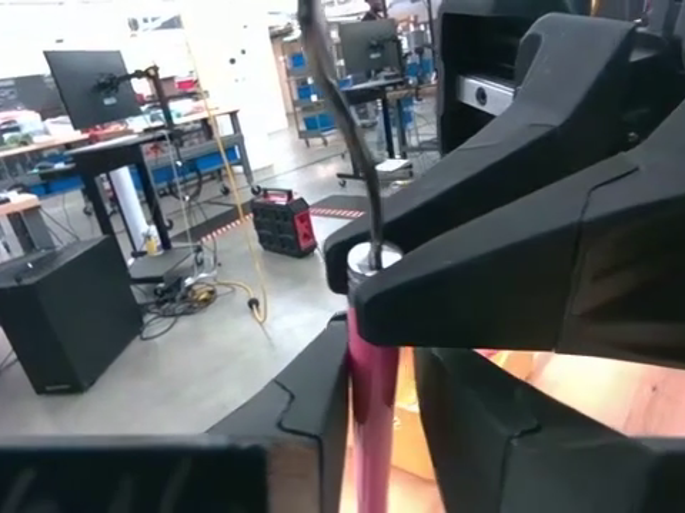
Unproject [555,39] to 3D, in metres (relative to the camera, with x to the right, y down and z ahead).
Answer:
(0.050, -0.051, 0.107)

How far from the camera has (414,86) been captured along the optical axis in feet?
14.918

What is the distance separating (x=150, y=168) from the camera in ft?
10.631

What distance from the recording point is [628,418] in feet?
1.183

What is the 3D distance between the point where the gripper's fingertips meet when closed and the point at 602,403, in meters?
0.354

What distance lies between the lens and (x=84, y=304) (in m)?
2.172

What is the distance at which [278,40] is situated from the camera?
17.512ft

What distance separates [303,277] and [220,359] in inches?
34.76

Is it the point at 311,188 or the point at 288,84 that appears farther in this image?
the point at 288,84

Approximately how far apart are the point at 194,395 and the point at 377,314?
6.754 feet

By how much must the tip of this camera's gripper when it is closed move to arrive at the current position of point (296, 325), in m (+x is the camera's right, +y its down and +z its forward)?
(-0.246, 0.332, 2.243)

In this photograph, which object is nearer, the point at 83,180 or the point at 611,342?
the point at 611,342

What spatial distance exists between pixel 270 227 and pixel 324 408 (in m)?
3.274

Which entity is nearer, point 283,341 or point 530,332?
point 530,332

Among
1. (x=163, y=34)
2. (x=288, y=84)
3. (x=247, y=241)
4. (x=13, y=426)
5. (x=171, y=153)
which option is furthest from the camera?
(x=288, y=84)

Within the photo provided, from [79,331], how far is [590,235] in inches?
95.35

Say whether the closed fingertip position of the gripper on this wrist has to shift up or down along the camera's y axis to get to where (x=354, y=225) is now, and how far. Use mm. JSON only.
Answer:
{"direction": "up", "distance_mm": 26}

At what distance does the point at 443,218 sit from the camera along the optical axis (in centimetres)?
9.1

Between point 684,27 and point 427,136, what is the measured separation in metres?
5.049

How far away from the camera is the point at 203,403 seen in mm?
1884

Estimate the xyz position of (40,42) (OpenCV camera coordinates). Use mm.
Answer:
(-2641, -1879, 4006)

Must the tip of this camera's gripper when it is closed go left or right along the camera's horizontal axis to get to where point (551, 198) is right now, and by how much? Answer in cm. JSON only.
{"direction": "right", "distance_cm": 2.4}

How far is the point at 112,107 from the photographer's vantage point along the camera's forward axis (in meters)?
2.850

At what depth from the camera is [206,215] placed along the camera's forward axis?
4.115 meters

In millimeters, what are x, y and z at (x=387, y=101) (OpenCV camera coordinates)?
(443, -1529, 4575)

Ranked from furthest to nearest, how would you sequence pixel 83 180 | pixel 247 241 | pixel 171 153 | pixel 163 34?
pixel 163 34
pixel 247 241
pixel 171 153
pixel 83 180

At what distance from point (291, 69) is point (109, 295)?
3.998 metres
